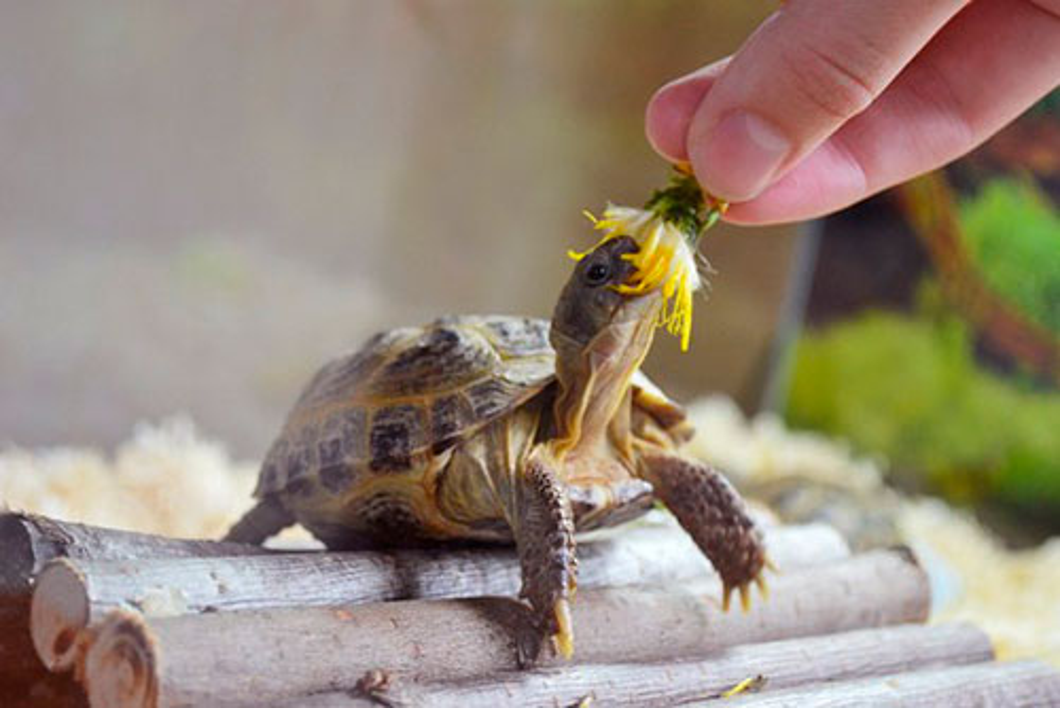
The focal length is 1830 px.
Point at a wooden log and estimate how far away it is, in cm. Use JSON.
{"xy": [367, 575], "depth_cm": 29.0}
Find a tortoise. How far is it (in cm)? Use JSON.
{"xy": [503, 444], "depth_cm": 30.0}
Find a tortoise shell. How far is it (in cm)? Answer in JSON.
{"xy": [408, 399], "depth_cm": 30.1}
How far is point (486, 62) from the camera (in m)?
0.364
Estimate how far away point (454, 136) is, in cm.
39.9
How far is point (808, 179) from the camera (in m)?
0.288
